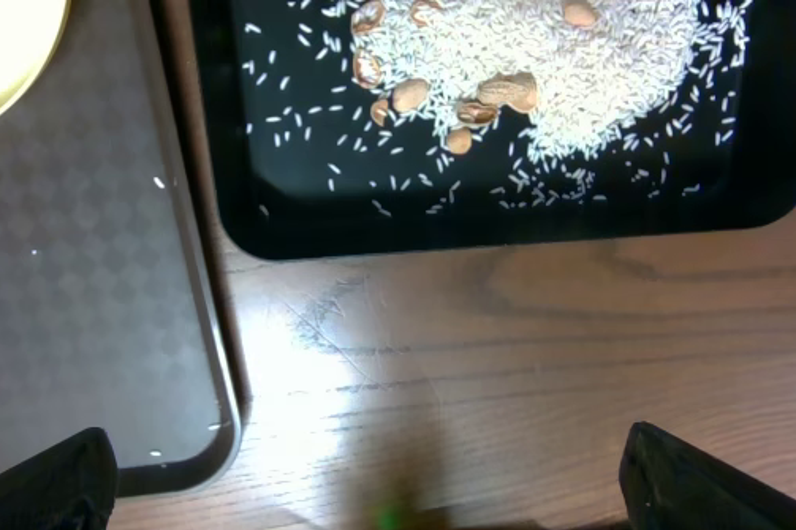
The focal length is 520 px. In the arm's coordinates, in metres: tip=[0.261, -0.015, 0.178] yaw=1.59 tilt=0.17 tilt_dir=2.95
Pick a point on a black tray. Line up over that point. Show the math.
Black tray: pixel (315, 222)
Going straight down, the gripper lands at: (347, 255)
Gap right in the image: about -0.017 m
Gap up in the image: about 0.018 m
Image right, in the arm's axes = (cos(yaw), sin(yaw)) = (cos(1.59), sin(1.59)) = (-0.019, 1.000)
Image up, in the arm's axes = (-sin(yaw), cos(yaw)) = (-1.000, -0.019)
Move = gap right * image right + gap up * image up = -0.017 * (-0.019, 1.000) + 0.018 * (-1.000, -0.019) = (-0.018, -0.017) m
Goal = tip + move = (0.261, -0.015) + (-0.018, -0.017) = (0.243, -0.032) m
Distance to move = sqrt((-0.018)^2 + (-0.017)^2) = 0.025 m
Lined up already (within 0.02 m)? 0.025 >= 0.02, so no
